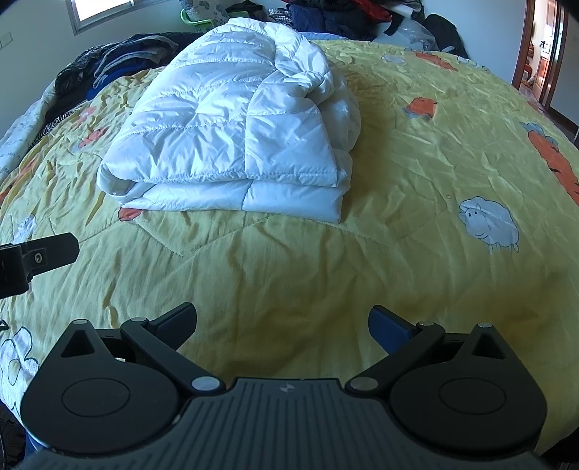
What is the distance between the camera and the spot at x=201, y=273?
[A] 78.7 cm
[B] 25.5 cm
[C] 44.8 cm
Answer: [B]
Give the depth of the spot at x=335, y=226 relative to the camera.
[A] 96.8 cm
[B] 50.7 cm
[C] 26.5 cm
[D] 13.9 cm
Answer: [C]
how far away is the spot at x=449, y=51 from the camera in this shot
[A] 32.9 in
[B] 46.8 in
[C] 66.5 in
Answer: [B]
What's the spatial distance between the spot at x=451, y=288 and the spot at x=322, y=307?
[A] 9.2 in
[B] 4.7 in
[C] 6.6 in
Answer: [B]
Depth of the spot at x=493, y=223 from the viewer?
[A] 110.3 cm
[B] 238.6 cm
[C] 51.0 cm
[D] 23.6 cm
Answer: [D]
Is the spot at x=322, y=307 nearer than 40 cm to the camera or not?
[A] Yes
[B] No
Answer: [A]
